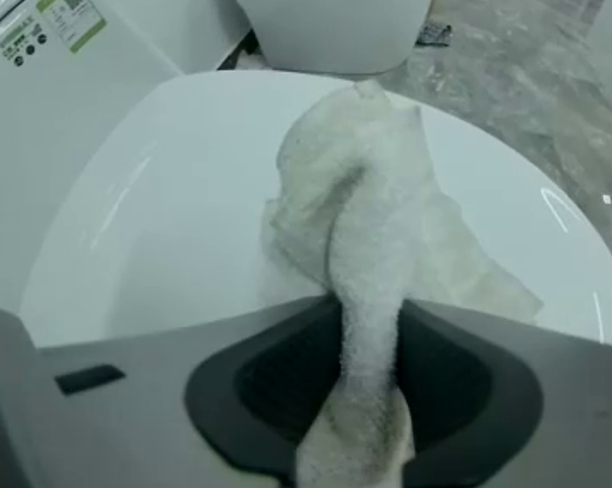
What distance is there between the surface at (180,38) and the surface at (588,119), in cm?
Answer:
approx 152.4 cm
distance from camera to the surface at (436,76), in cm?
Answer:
I'd say 73.4 cm.
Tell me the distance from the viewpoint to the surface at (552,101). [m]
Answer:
Roughly 0.585 m.
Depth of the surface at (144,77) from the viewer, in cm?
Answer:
Approximately 27.0 cm.
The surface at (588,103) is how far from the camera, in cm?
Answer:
Somewhere near 53.7 cm.
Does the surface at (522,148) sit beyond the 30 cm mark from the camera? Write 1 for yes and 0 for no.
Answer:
1
